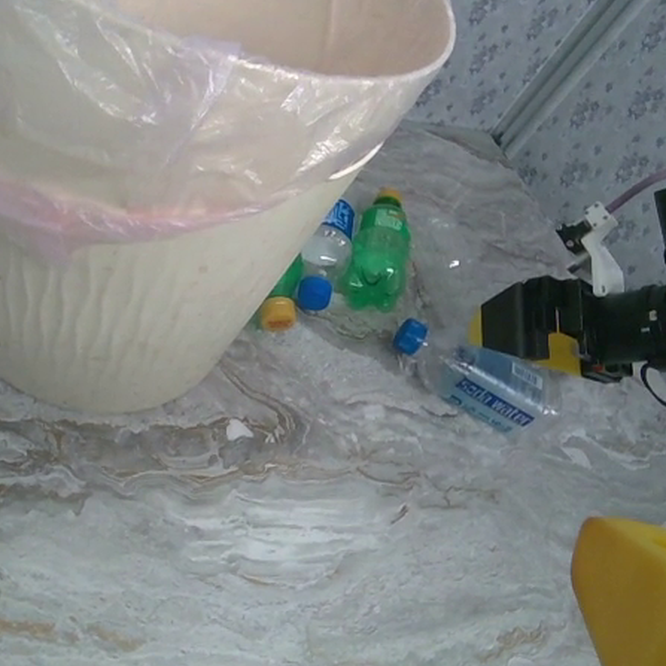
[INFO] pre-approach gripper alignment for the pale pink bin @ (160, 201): Left 46 millimetres, up 19 millimetres.
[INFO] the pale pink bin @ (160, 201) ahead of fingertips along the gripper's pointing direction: 162 millimetres.
